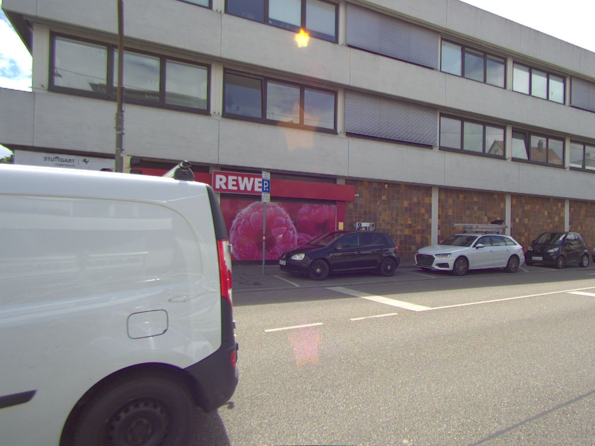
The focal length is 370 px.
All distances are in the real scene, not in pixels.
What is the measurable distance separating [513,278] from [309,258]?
643 centimetres

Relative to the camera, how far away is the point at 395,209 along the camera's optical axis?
658 inches

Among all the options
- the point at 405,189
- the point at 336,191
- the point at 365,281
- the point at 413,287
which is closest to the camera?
the point at 413,287

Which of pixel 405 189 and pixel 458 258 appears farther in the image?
pixel 405 189

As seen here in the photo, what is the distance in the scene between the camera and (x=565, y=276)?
11742 millimetres

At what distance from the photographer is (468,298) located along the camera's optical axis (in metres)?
7.81

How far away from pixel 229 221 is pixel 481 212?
63.2ft

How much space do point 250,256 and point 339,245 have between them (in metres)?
8.68

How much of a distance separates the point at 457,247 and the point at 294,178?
6.50m

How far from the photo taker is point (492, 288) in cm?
934

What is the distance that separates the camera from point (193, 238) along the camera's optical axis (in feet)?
7.63

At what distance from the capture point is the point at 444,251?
12.4 metres

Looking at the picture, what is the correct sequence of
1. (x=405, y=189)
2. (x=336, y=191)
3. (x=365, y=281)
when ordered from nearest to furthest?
(x=365, y=281) < (x=336, y=191) < (x=405, y=189)

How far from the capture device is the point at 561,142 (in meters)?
21.6

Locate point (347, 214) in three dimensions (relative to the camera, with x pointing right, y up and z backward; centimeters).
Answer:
(214, 35, -1570)

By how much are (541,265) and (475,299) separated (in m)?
10.2

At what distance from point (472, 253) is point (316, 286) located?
649 centimetres

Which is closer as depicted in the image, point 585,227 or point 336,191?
point 336,191

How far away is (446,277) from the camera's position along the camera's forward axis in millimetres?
11594

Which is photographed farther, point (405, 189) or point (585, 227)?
point (585, 227)

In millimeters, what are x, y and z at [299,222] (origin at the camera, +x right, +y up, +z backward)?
(96, 5, -14878)

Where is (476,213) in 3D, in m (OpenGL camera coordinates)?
(9.36, 0.50, -18.71)

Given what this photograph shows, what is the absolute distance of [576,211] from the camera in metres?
22.0
